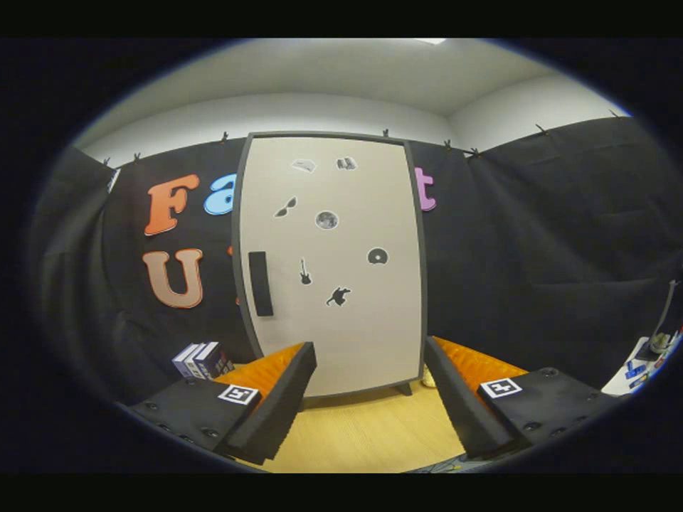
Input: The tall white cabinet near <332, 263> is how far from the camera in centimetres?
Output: 46.6cm
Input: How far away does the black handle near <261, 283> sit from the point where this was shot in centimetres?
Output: 41.8cm
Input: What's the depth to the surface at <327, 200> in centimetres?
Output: 47.2cm
